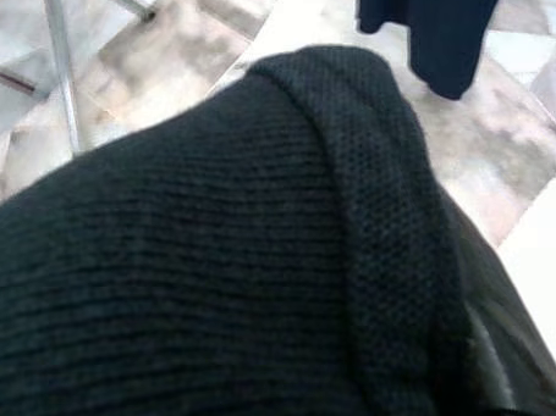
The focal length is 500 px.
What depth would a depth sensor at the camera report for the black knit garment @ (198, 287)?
About 0.074 m.
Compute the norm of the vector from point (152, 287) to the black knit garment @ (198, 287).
About 0.007 m.
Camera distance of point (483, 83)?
About 0.903 m.
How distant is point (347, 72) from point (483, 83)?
About 0.938 m.
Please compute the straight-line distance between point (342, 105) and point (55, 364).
About 0.052 m.
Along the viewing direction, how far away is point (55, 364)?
About 0.067 m.
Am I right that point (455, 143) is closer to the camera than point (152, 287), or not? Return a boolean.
False
